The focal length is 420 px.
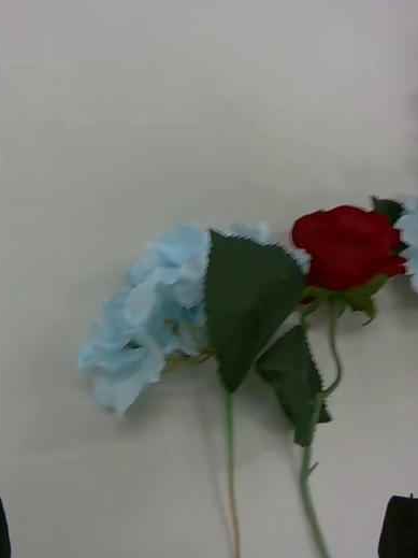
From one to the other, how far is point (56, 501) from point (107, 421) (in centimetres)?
5.9

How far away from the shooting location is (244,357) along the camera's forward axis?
241 millimetres

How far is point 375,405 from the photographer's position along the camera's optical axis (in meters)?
0.366

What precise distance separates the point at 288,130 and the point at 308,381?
214mm

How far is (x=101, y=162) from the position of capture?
0.309m

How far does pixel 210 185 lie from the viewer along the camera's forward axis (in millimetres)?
338

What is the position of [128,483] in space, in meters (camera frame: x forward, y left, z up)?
(0.282, 0.056, -0.141)

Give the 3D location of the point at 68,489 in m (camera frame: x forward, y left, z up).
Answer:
(0.267, 0.093, -0.139)

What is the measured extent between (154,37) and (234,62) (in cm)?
7.0

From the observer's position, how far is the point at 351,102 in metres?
0.405

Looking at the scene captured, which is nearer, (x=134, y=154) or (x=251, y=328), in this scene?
(x=251, y=328)

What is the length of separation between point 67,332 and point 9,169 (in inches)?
4.64

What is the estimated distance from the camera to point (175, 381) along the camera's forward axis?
0.305m

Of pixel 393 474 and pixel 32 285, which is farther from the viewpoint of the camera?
pixel 393 474

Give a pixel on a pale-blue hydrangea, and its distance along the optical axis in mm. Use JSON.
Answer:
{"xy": [150, 317], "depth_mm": 240}

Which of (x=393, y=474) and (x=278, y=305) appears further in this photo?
(x=393, y=474)

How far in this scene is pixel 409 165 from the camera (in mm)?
421

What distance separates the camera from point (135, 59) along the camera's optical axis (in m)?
0.331
